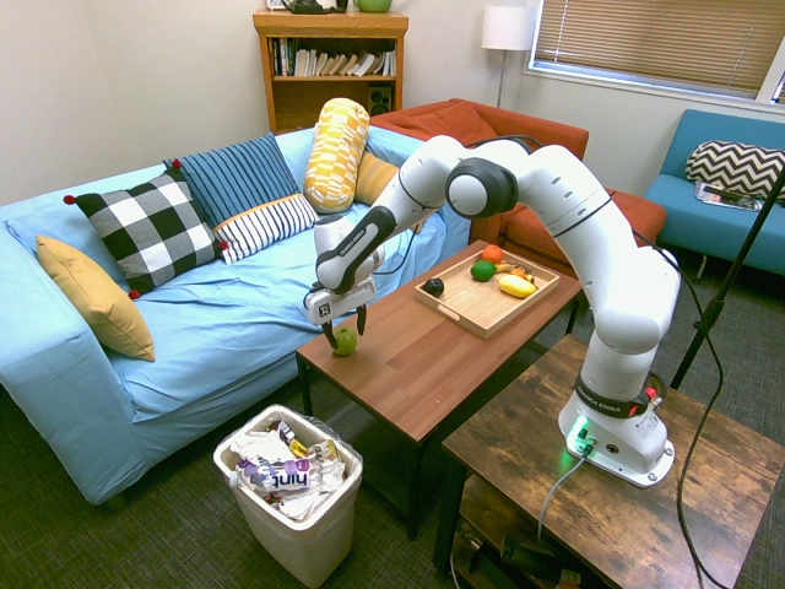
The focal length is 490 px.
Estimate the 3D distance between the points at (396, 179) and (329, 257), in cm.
22.3
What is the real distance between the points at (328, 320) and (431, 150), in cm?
53.9
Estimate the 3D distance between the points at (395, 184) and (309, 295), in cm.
38.4
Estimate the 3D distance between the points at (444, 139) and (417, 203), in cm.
12.7
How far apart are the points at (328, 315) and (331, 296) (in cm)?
5.2
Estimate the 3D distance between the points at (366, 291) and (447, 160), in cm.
49.9
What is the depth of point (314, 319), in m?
1.206
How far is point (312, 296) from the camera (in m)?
1.195
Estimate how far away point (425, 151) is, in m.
0.899
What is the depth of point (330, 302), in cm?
122.4
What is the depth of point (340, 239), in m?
1.141
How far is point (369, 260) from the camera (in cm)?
109.7
